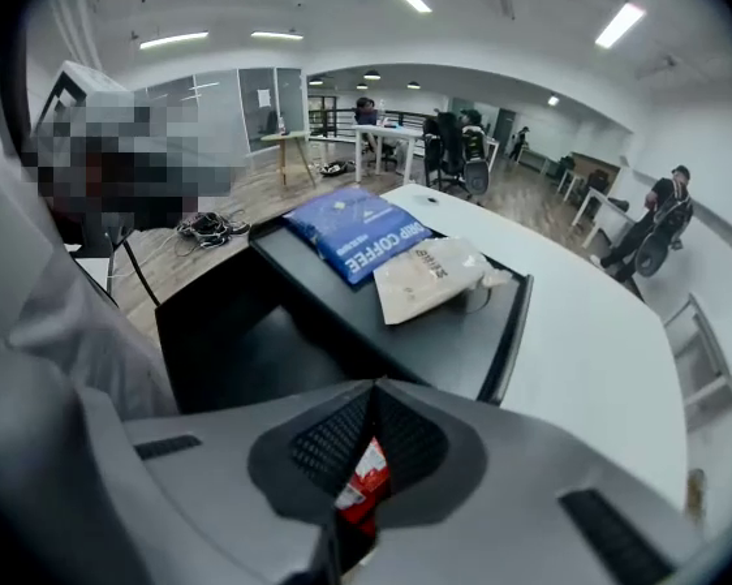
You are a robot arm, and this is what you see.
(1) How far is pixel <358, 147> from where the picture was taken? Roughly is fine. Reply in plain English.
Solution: The distance between the lens and pixel <358, 147> is 210cm.
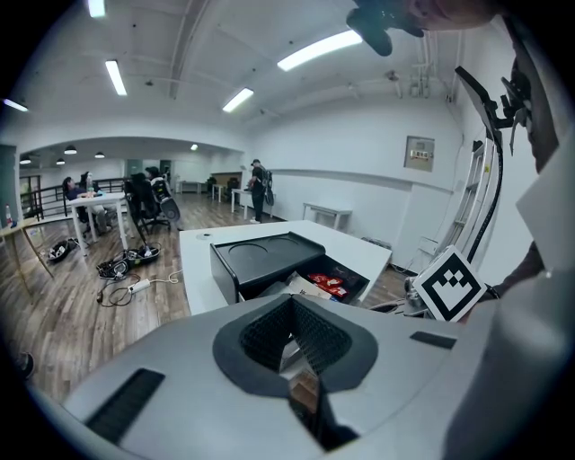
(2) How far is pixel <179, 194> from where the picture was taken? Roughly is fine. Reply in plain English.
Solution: The distance between the lens and pixel <179, 194> is 496cm.
